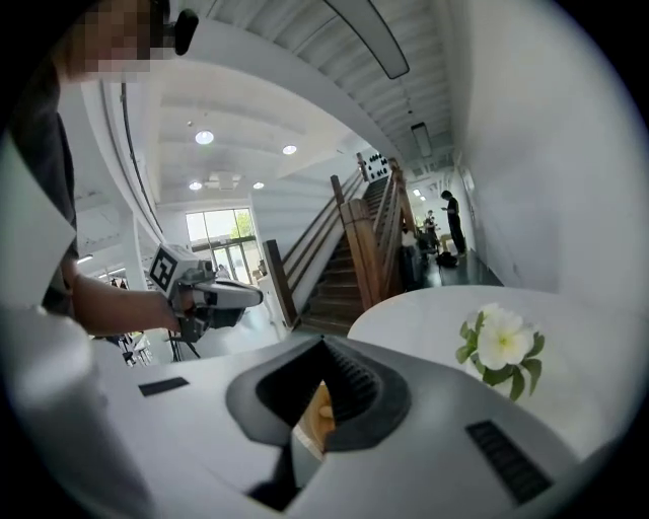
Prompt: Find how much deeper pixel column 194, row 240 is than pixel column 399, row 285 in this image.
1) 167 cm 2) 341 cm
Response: 2

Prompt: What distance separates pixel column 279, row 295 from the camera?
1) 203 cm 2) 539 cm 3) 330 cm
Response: 1

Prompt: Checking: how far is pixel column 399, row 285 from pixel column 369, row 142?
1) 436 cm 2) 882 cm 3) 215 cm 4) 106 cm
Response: 3

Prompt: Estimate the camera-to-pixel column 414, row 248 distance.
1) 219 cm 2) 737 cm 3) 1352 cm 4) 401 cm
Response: 1

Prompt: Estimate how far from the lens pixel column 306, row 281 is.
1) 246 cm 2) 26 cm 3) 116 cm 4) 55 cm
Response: 1

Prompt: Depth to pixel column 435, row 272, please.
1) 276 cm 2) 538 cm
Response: 1

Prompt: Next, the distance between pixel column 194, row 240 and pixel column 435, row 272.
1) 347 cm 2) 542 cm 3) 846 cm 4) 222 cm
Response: 3

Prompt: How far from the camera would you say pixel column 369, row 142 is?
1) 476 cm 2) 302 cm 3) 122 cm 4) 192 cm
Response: 4

